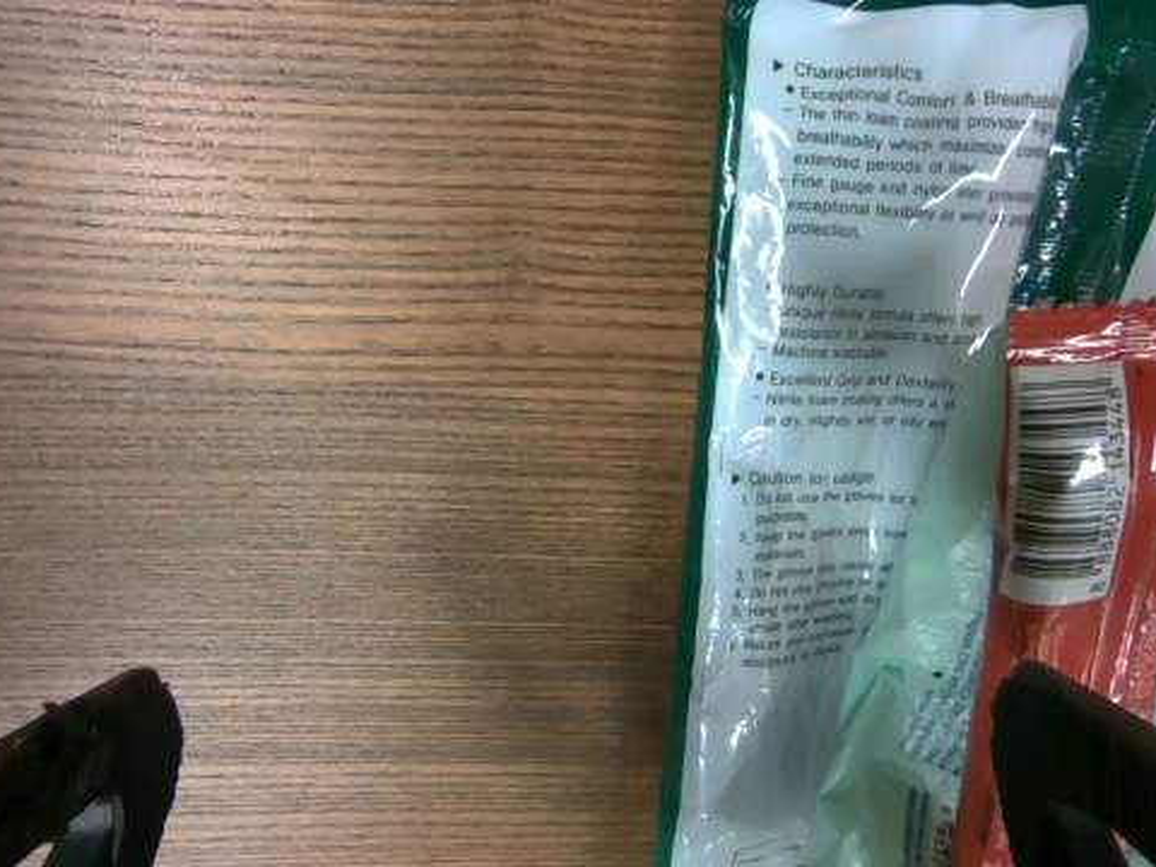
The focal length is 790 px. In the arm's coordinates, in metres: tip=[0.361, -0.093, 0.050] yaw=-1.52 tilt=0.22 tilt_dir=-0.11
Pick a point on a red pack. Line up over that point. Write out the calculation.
Red pack: pixel (1106, 420)
Spot straight below the gripper: (573, 535)
Offset right in the picture ≈ 0.067 m
Offset up in the picture ≈ 0.034 m
Picture right, in the arm's axes = (cos(yaw), sin(yaw)) = (cos(-1.52), sin(-1.52)) = (0.051, -0.999)
Picture up, in the arm's axes = (-sin(yaw), cos(yaw)) = (0.999, 0.051)
Move = offset right * picture right + offset up * picture up = 0.067 * (0.051, -0.999) + 0.034 * (0.999, 0.051) = (0.037, -0.065) m
Target = tip + move = (0.361, -0.093) + (0.037, -0.065) = (0.398, -0.158) m
Distance to move = sqrt(0.037^2 + (-0.065)^2) = 0.075 m
Already lined up (within 0.02 m)? 0.075 >= 0.02, so no
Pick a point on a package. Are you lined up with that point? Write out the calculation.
Package: pixel (887, 124)
Spot straight below the gripper: (573, 535)
Offset right in the picture ≈ 0.049 m
Offset up in the picture ≈ 0.075 m
Picture right, in the arm's axes = (cos(yaw), sin(yaw)) = (cos(-1.52), sin(-1.52)) = (0.051, -0.999)
Picture up, in the arm's axes = (-sin(yaw), cos(yaw)) = (0.999, 0.051)
Move = offset right * picture right + offset up * picture up = 0.049 * (0.051, -0.999) + 0.075 * (0.999, 0.051) = (0.077, -0.045) m
Target = tip + move = (0.361, -0.093) + (0.077, -0.045) = (0.438, -0.138) m
Distance to move = sqrt(0.077^2 + (-0.045)^2) = 0.089 m
Lined up (within 0.02 m)? 0.089 >= 0.02, so no
